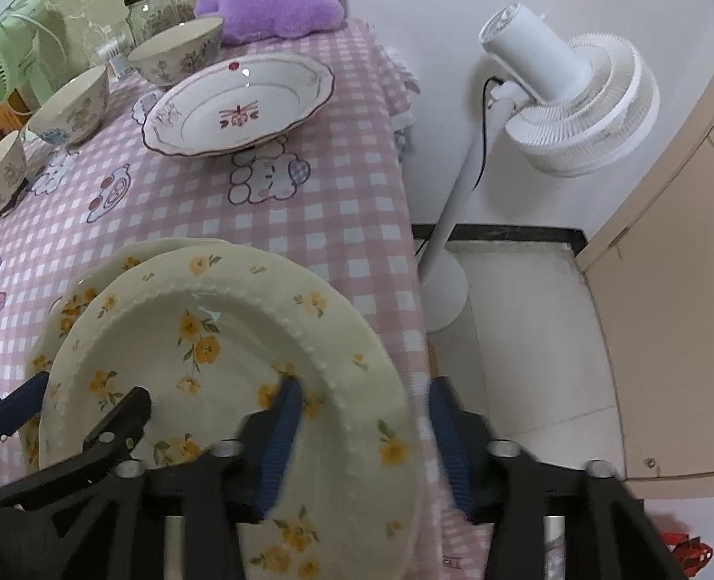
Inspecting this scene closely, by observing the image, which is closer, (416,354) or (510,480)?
(510,480)

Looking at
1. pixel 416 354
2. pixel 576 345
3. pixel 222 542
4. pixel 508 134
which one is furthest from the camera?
pixel 576 345

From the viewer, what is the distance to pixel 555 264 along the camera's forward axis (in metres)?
1.050

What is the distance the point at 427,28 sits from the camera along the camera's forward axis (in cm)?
44.0

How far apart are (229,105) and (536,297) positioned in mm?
1040

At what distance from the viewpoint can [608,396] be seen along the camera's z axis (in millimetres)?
838

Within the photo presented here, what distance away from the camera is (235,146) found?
20.5 centimetres

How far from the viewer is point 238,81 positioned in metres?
0.284

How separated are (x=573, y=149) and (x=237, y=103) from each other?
1.321 feet

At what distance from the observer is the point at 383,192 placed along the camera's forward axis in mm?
225

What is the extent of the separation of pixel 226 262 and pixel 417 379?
11.2 centimetres

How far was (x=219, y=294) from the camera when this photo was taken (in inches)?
5.39

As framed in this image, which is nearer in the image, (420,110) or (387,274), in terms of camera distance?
(387,274)

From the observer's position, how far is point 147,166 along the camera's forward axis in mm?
248

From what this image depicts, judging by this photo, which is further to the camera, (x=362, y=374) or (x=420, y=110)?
(x=420, y=110)

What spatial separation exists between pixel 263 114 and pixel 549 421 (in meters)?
1.025

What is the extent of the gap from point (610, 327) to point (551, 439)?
0.434 m

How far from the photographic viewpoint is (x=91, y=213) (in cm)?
22.6

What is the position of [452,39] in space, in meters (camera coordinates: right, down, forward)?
(0.168, -0.453, 0.458)

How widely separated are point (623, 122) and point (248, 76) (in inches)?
17.40

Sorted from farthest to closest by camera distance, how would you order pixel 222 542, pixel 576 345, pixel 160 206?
pixel 576 345, pixel 160 206, pixel 222 542

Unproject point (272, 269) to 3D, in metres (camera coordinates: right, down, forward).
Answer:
(-0.035, -0.009, 0.137)

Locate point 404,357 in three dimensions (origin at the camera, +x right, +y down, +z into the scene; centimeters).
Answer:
(2.5, 3.6, 17.4)
